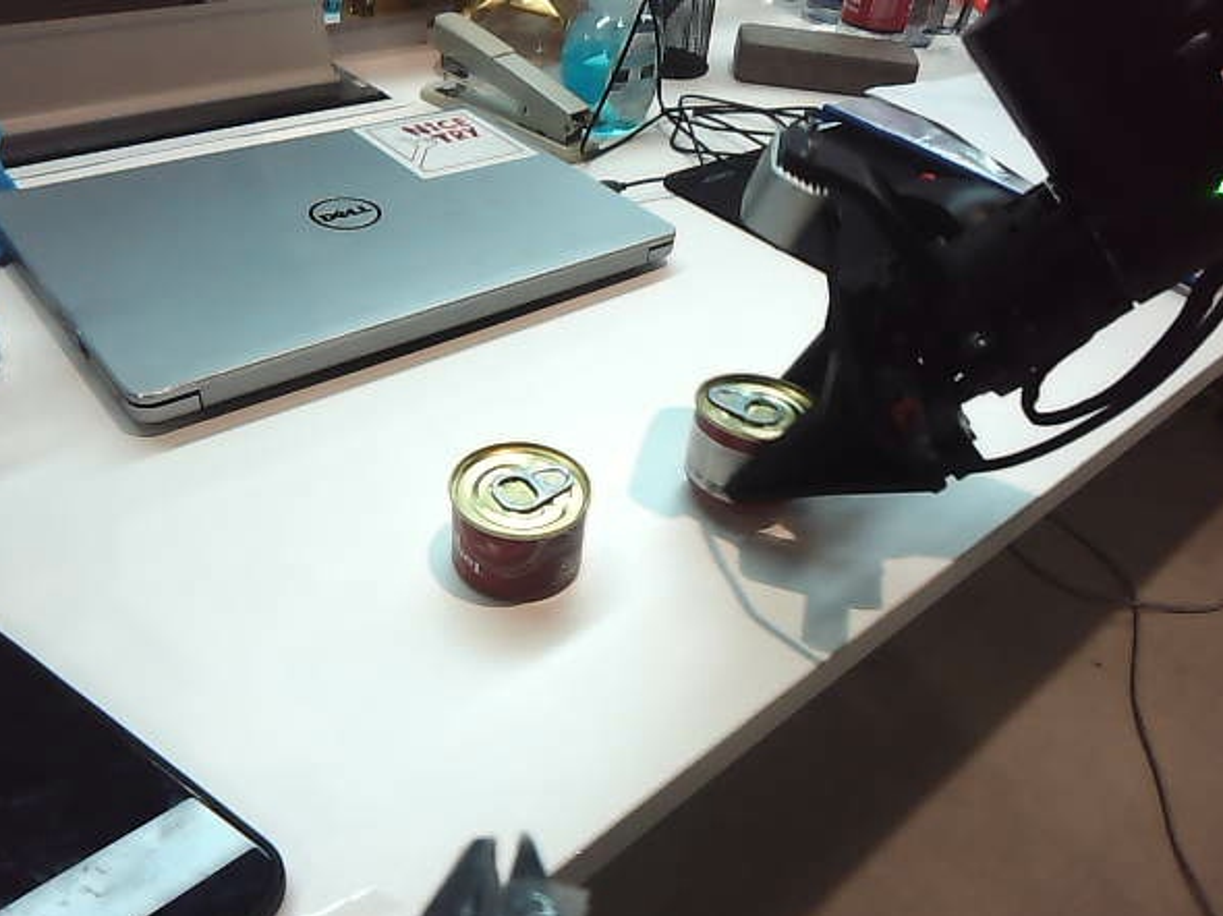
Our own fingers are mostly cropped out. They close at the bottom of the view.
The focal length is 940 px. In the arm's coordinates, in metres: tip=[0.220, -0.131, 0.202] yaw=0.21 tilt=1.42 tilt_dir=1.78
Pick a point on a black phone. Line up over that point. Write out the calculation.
Black phone: at (38, 832)
Where the gripper would land: below the image
Error right in the image ≈ -0.143 m
Error up in the image ≈ 0.101 m
Image right, in the arm's axes = (cos(yaw), sin(yaw)) = (cos(0.21), sin(0.21)) = (0.978, 0.208)
Image up, in the arm's axes = (-sin(yaw), cos(yaw)) = (-0.208, 0.978)
Move = error right × image right + error up × image up = -0.143 × (0.978, 0.208) + 0.101 × (-0.208, 0.978) = (-0.161, 0.069) m
Target = tip + move = (0.220, -0.131) + (-0.161, 0.069) = (0.059, -0.062) m
Length of the move = √((-0.161)² + 0.069²) = 0.175 m
Lined up before moving (within 0.02 m)? 0.175 ≥ 0.02, so no
